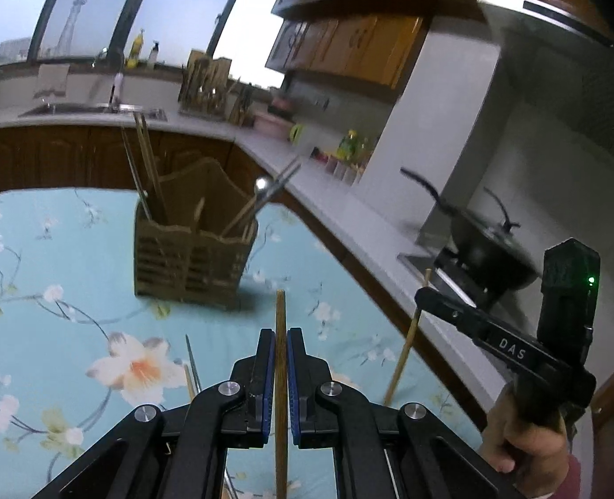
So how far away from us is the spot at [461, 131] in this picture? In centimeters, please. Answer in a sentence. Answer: The estimated depth of the spot at [461, 131] from the camera is 71.1 cm.
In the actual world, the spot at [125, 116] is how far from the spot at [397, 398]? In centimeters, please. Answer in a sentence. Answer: The distance separating the spot at [125, 116] and the spot at [397, 398] is roughly 147.4 cm.
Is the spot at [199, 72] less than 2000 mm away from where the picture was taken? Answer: yes
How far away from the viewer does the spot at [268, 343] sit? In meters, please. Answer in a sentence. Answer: The spot at [268, 343] sits 0.098 m from the camera.
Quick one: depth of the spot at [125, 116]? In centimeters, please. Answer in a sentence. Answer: From the lens, the spot at [125, 116] is about 99.4 cm away.
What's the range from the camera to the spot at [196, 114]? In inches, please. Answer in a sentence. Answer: Along the camera's viewing axis, the spot at [196, 114] is 55.4 in out.
